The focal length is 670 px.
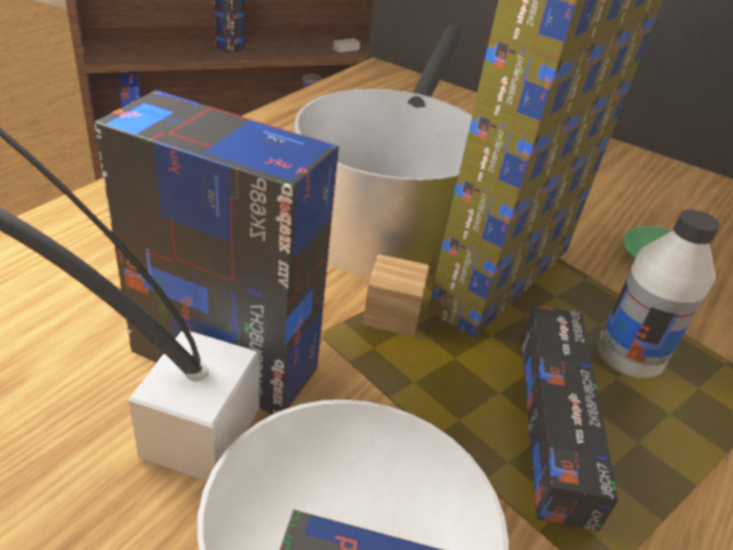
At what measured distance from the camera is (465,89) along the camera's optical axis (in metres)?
1.099

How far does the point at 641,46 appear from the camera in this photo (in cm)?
60.9

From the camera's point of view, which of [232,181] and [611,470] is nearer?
[232,181]

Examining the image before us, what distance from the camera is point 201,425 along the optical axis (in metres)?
0.426

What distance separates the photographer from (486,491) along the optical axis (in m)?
0.438

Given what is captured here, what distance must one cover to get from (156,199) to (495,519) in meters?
0.304

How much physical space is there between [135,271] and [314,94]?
598mm

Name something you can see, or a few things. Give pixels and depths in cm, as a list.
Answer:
- pot (397,150): 80.2 cm
- box (566,423): 49.4 cm
- block (395,295): 58.6 cm
- bottle (661,298): 55.2 cm

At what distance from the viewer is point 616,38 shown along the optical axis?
1.778 ft

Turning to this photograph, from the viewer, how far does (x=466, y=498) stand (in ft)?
1.472

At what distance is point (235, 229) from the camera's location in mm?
430

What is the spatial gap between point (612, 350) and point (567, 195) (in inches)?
5.90

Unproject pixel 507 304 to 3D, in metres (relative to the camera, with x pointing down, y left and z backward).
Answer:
(0.029, -0.136, -0.654)

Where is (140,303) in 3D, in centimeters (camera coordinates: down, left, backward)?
(2.2, 17.6, -51.3)

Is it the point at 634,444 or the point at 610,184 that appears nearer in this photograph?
the point at 634,444

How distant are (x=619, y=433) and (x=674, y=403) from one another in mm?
71

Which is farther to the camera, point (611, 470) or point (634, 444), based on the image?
point (634, 444)

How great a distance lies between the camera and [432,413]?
1.768 ft
